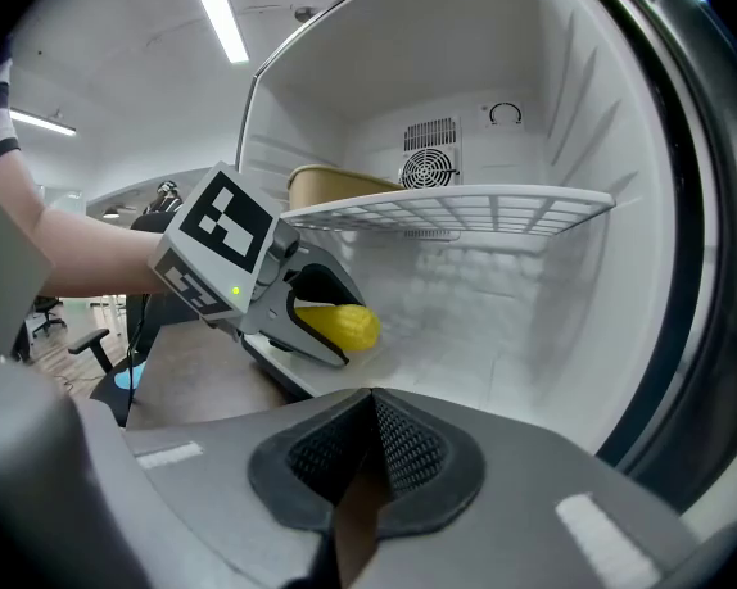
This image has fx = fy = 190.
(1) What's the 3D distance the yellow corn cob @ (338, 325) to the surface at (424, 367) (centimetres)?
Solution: The yellow corn cob @ (338, 325) and the surface at (424, 367) are 11.1 centimetres apart.
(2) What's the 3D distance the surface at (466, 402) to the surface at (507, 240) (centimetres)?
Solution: The surface at (466, 402) and the surface at (507, 240) are 21.3 centimetres apart.
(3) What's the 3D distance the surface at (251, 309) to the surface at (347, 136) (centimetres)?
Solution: The surface at (251, 309) and the surface at (347, 136) are 39.5 centimetres apart.
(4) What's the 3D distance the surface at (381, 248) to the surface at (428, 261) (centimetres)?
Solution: The surface at (381, 248) and the surface at (428, 261) are 9.2 centimetres apart.
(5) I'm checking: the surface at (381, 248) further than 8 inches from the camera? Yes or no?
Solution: Yes.
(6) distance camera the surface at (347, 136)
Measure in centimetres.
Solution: The depth of the surface at (347, 136) is 33.3 centimetres.
